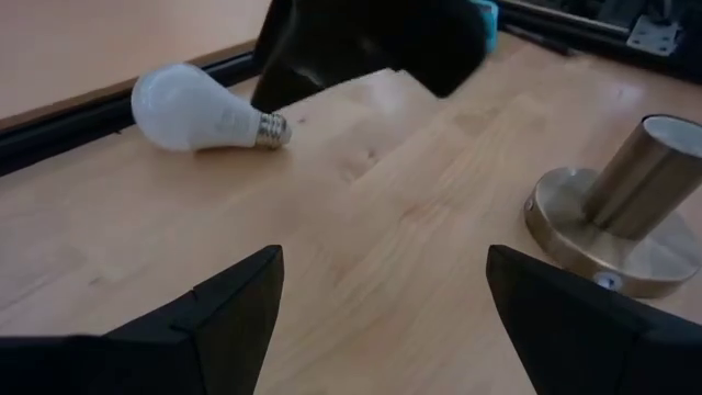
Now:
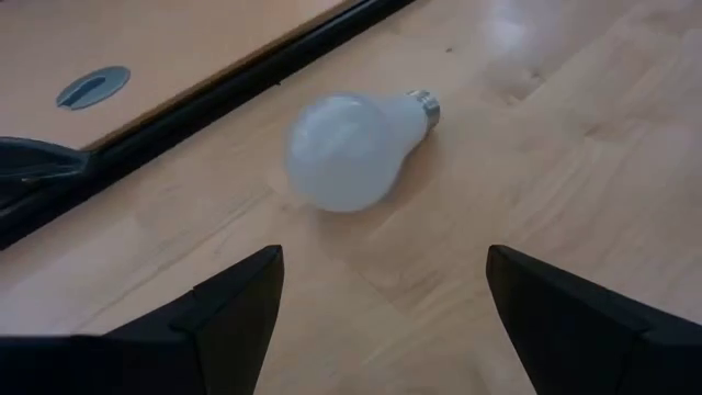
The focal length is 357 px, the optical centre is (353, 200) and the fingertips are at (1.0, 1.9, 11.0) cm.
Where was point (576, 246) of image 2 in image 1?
[385, 322]
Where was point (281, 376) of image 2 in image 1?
out of view
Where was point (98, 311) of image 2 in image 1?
out of view
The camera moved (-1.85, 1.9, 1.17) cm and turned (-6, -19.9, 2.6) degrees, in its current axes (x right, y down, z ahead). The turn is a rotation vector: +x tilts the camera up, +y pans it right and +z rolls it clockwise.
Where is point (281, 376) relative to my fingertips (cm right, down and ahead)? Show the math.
Same point in image 1: out of view, so can't triangulate
Estimated depth ≈ 12.4 cm
Right of the camera = (x - centre x) × depth / focal length = (281 - 353) × 12.4 / 357 = -2.5 cm
Down from the camera = (y - centre y) × depth / focal length = (376 - 200) × 12.4 / 357 = 6.1 cm
From the fingertips = (right, down, depth) - fingertips = (-2.5, 6.1, 12.4) - (1.0, 1.9, 11.0) = (-3.5, 4.2, 1.4) cm
If I closed now, would that point be between the fingertips? no
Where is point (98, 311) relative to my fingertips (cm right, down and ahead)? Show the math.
Same point in image 1: out of view, so can't triangulate
Estimated depth ≈ 15.2 cm
Right of the camera ≈ -11.1 cm
Down from the camera ≈ 4.8 cm
From the fingertips = (right, down, depth) - fingertips = (-11.1, 4.8, 15.2) - (1.0, 1.9, 11.0) = (-12.1, 2.9, 4.2) cm
If I closed now, would that point be between the fingertips? no
